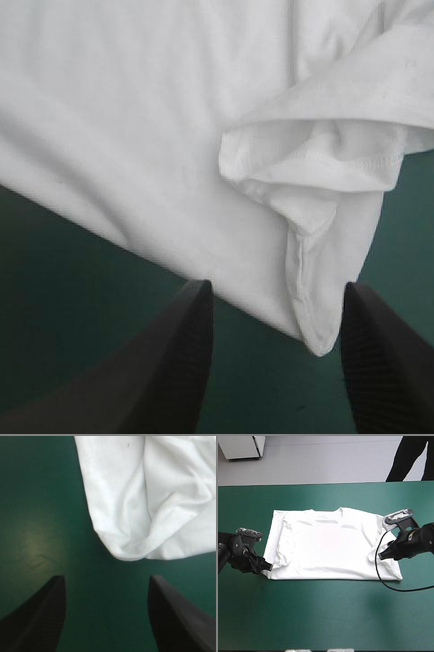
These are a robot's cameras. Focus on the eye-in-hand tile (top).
**How far to go forward till I'm level with the folded sleeve at (346, 154), in centimeters?**
16 centimeters

**For alignment with the folded sleeve at (346, 154), what lateral step should the arm take, in centimeters?**
right 4 centimeters

